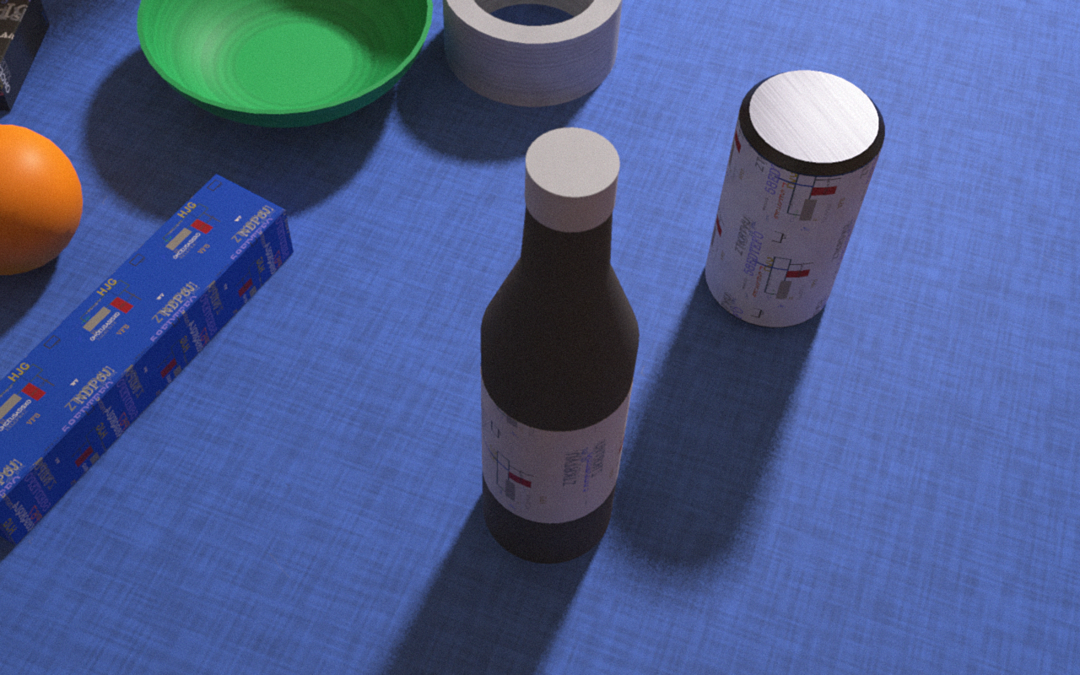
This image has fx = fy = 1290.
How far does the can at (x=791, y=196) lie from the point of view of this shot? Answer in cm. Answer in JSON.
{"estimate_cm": 57.5}

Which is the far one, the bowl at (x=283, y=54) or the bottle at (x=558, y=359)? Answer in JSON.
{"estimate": "bowl"}

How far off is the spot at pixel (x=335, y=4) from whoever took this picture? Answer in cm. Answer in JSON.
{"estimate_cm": 78.1}

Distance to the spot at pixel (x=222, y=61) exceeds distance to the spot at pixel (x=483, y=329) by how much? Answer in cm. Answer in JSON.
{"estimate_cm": 27.5}

